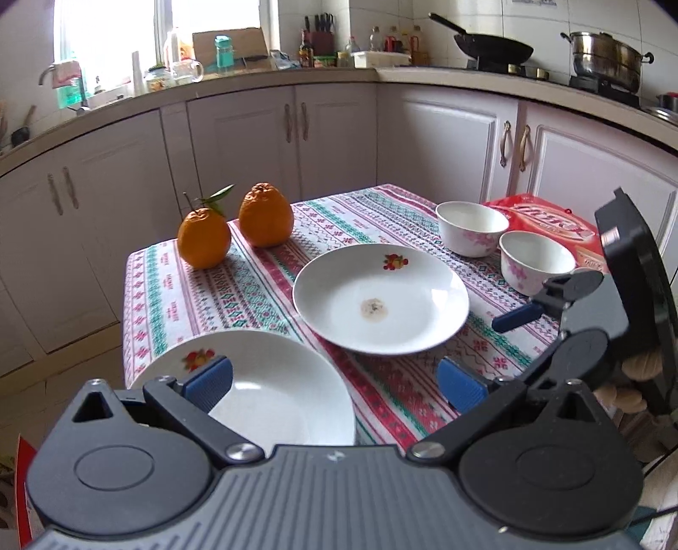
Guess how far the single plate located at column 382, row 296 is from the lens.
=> 362 millimetres
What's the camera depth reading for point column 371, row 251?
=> 394 millimetres
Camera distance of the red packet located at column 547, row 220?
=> 566 millimetres
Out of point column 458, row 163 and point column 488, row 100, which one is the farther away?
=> point column 458, row 163
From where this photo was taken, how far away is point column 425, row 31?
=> 1231 millimetres
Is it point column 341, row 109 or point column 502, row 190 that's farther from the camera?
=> point column 341, row 109
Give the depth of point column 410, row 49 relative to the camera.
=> 1266 millimetres
